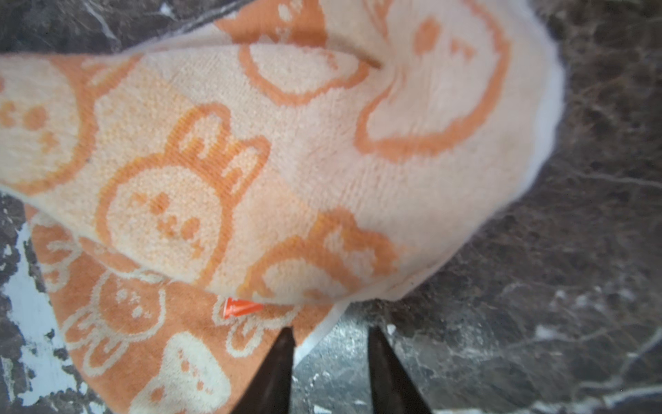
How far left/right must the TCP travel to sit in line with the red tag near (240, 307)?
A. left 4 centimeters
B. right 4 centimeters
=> A. left 4 centimeters
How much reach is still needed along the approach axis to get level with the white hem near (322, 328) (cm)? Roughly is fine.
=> 2 centimeters
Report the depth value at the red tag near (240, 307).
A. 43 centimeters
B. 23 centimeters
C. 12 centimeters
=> C. 12 centimeters
